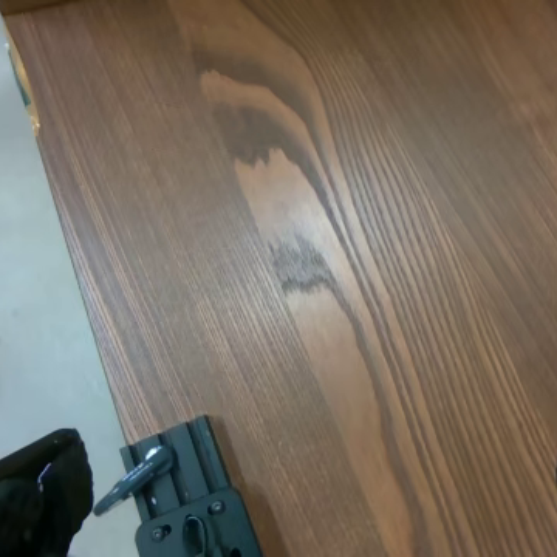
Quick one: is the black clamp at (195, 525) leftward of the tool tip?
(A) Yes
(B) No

(A)

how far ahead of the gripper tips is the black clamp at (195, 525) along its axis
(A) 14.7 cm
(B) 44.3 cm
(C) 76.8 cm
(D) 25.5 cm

(A)

